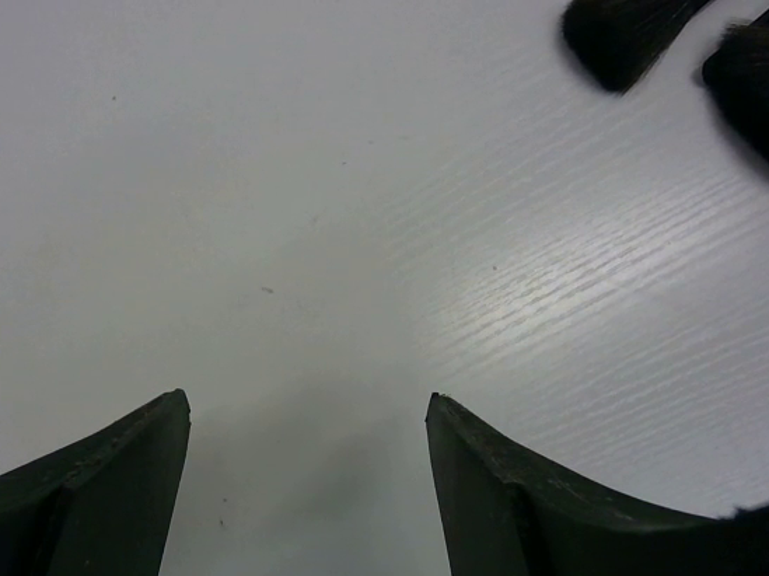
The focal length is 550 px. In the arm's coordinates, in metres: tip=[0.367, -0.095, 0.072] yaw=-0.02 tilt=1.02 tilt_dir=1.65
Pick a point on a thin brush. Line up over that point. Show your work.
Thin brush: at (617, 38)
Spot straight below the gripper: (339, 408)
Error right in the picture ≈ 0.104 m
Error up in the picture ≈ 0.131 m
Picture right, in the arm's axes = (cos(yaw), sin(yaw)) = (cos(-0.02), sin(-0.02)) = (1.000, -0.020)
Picture up, in the arm's axes = (-sin(yaw), cos(yaw)) = (0.020, 1.000)
Move = error right × picture right + error up × picture up = 0.104 × (1.000, -0.020) + 0.131 × (0.020, 1.000) = (0.107, 0.129) m
Goal = tip + move = (0.367, -0.095) + (0.107, 0.129) = (0.474, 0.034) m
Distance to move = √(0.107² + 0.129²) = 0.168 m
Lined up before the move (within 0.02 m)? 0.168 ≥ 0.02, so no
